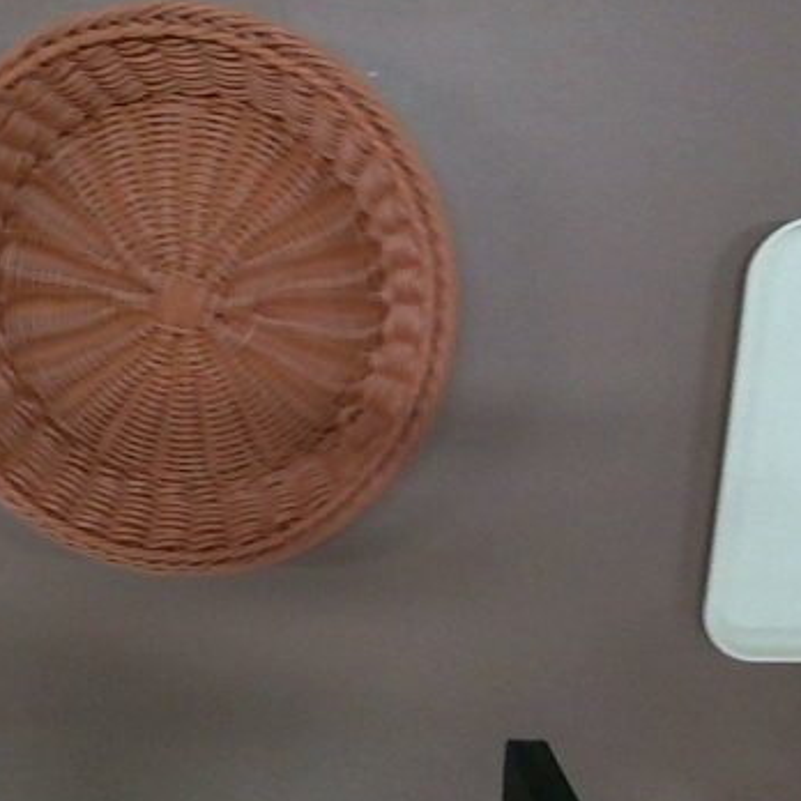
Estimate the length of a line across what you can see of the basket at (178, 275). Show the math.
True size ≈ 28.8 cm
Edges: (177, 3), (177, 571)
Size in pixels = 571 - 3 = 568 px
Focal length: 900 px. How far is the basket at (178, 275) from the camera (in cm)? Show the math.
Depth = focal length × true size / size in pixels = 900 × 28.8 / 568 = 45.6 cm
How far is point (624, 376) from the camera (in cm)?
51.3
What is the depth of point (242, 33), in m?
0.42
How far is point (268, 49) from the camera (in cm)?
42.1
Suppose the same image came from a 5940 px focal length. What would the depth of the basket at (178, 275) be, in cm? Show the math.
Depth = focal length × true size / size in pixels = 5940 × 28.8 / 568 = 301.2 cm
